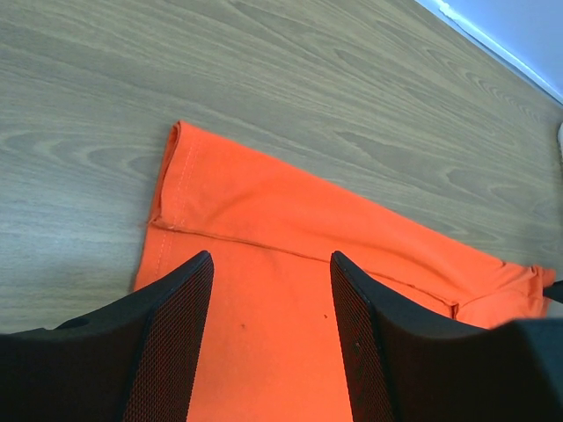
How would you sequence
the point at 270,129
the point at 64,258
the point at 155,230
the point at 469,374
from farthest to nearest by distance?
the point at 270,129 → the point at 155,230 → the point at 64,258 → the point at 469,374

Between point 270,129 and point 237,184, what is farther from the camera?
point 270,129

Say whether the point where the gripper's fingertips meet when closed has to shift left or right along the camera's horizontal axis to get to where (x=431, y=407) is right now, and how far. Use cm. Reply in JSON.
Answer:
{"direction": "right", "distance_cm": 3.0}

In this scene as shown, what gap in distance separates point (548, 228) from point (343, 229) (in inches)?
19.33

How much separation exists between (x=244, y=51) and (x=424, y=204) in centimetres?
27.5

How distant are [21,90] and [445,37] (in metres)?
0.530

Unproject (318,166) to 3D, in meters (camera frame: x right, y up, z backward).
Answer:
(0.035, 0.049, -0.344)

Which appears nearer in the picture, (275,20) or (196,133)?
(196,133)

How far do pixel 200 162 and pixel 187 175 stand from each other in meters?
0.015

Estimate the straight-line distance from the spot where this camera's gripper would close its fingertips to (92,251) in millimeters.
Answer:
148

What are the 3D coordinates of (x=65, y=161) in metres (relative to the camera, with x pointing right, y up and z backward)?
(-0.146, 0.037, -0.228)

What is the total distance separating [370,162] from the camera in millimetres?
384

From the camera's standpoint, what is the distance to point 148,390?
8.1 centimetres

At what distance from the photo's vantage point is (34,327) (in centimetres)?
20.9

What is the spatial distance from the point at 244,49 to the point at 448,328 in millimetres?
310

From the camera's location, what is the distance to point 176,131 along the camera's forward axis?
263mm

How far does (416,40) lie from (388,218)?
0.864ft

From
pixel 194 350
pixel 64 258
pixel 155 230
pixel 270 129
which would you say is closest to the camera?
pixel 194 350

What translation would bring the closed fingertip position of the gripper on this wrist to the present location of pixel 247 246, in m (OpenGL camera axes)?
(-0.025, -0.010, -0.141)

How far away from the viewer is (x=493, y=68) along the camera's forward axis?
57.1cm

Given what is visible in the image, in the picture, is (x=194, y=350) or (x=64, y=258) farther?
(x=64, y=258)

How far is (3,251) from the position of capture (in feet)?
0.674

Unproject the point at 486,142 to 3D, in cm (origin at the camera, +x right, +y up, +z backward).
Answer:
(31.2, 11.3, -52.7)

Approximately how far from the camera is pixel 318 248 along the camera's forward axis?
1.073 ft

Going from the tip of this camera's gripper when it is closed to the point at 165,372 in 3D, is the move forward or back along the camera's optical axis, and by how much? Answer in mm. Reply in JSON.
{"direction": "back", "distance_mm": 57}

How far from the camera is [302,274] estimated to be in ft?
1.035

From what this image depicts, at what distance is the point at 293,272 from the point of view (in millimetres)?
310
